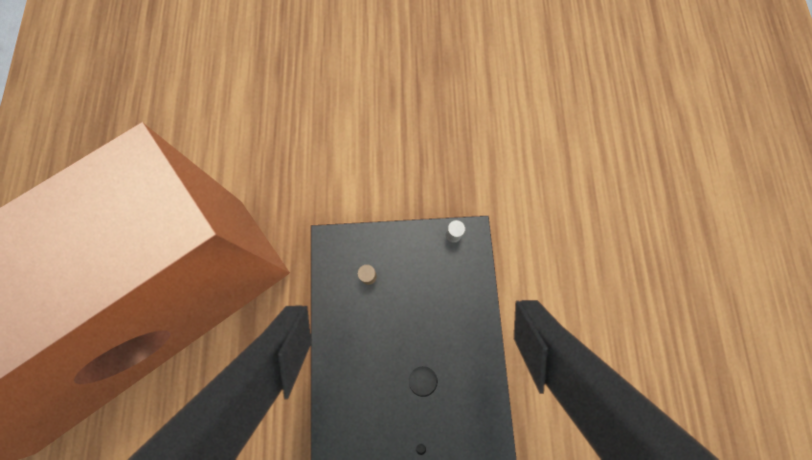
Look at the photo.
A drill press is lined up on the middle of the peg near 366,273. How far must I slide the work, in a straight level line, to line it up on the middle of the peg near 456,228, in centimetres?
4.9 cm

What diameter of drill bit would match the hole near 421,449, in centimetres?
0.5 cm

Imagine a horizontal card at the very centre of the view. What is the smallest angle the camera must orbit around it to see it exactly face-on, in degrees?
14 deg

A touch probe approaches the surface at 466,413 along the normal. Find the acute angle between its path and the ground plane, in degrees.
90 deg

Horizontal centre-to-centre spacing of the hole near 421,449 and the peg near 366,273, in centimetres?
8.4 cm

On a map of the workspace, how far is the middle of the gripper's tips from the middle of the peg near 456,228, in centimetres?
5.1 cm

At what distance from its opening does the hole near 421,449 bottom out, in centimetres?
0.4 cm

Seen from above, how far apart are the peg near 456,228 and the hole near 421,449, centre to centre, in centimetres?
10.3 cm

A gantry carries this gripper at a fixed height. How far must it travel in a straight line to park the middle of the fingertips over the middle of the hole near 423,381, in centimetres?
2.7 cm

